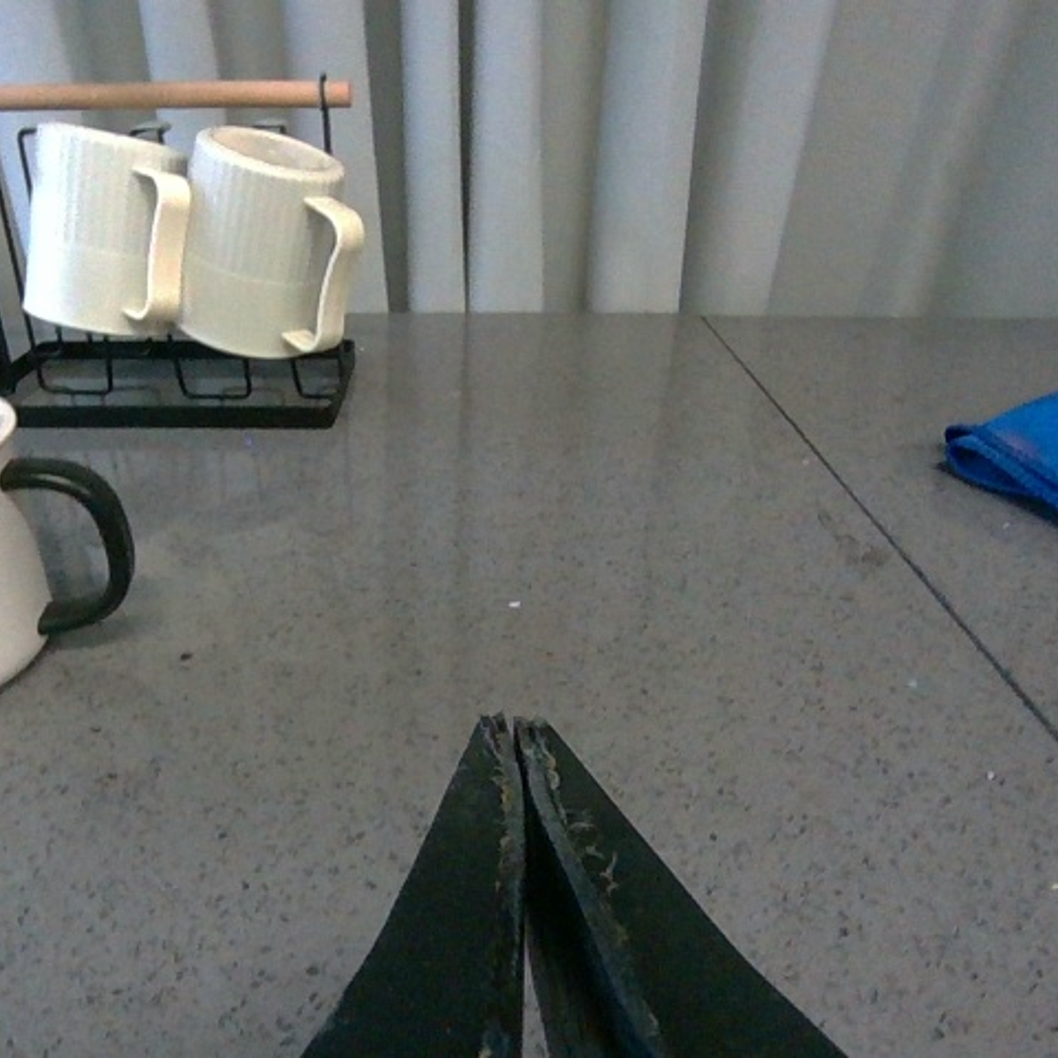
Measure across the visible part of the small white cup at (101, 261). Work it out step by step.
Actual size ≈ 9.7 cm
Edge pixels: (97, 331), (111, 134)
Size in the image = √((111 - 97)² + (331 - 134)²) = 197 px
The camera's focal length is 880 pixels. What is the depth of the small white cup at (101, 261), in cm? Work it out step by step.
Distance = focal length × actual size / size in the image = 880 × 9.7 / 197 = 43.3 cm
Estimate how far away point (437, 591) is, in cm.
35.3
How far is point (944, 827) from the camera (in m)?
0.246
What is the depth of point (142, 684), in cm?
30.3
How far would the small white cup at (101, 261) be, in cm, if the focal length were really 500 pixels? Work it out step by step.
Distance = focal length × actual size / size in the image = 500 × 9.7 / 197 = 24.6 cm
